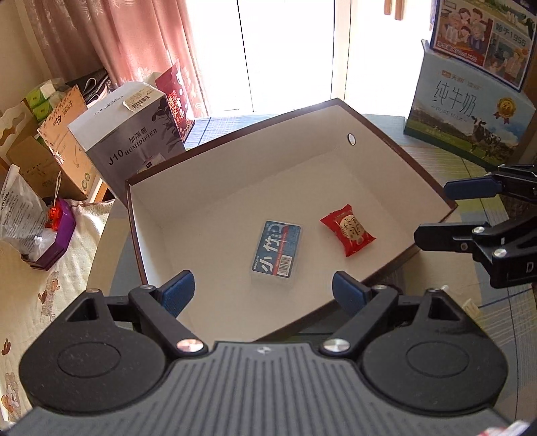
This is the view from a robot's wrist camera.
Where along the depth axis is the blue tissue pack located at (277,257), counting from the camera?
31.0 centimeters

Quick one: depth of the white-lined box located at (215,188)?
37.9 centimeters

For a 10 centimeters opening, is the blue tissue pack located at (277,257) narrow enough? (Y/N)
Y

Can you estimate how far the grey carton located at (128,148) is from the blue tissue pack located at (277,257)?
24.4 centimeters

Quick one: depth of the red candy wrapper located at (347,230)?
32.6 centimeters

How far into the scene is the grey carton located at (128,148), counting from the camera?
28.9 centimeters

